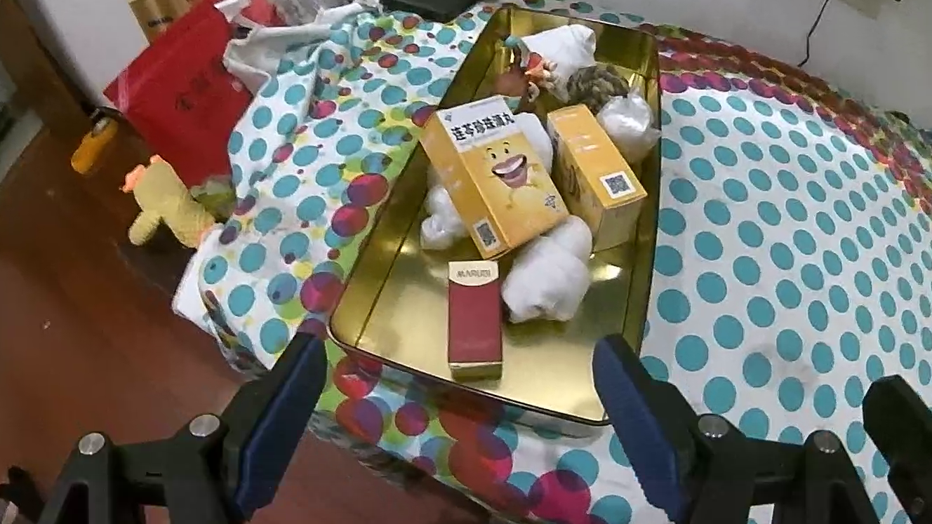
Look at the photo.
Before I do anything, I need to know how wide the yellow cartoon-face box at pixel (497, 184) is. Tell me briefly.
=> I'd say 57 mm.
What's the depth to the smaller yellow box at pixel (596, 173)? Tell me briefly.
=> About 250 mm from the camera.
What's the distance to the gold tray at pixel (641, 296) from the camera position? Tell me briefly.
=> 214 mm or so.
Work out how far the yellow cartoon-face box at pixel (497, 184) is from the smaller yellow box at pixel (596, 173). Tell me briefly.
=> Looks like 64 mm.
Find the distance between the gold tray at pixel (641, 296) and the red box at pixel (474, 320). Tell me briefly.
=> Looks like 91 mm.
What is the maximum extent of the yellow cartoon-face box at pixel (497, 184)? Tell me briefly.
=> About 85 mm, I think.
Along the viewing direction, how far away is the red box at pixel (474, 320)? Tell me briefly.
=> It's 226 mm away.
